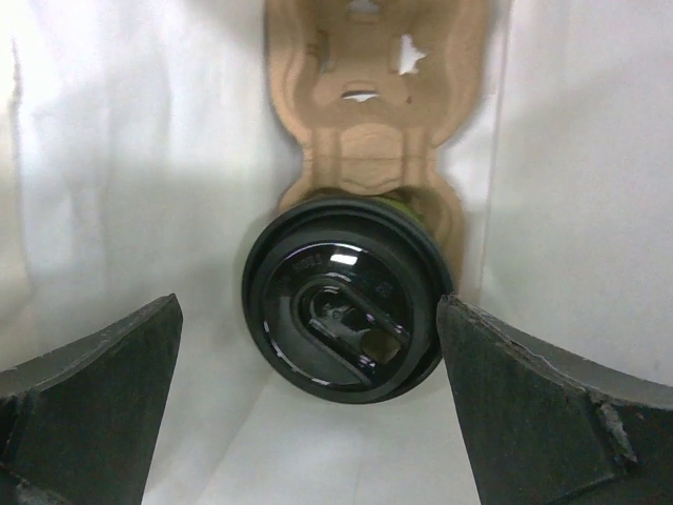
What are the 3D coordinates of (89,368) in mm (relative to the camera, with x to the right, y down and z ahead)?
(-48, 23, 86)

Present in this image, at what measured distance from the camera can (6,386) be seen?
0.072 meters

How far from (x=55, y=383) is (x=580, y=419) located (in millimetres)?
87

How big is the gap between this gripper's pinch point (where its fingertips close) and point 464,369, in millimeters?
52

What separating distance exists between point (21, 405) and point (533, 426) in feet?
0.290

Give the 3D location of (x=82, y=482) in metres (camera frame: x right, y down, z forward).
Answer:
(-0.049, 0.044, 0.084)

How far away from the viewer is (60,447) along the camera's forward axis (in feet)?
0.250

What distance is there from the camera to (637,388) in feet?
0.250

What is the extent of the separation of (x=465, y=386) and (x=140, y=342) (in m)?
0.086

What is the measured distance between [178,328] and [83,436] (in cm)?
6.2

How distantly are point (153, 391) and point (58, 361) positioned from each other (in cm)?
3.8

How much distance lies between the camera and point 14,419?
0.210 feet

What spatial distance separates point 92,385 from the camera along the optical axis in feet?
0.285

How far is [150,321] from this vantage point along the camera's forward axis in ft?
0.387

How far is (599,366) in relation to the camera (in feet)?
0.299

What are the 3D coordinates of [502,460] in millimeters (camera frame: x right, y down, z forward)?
(36, 46, 101)

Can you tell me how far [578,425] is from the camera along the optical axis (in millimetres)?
73

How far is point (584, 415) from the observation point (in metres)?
0.072

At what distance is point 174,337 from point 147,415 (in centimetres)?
2.8
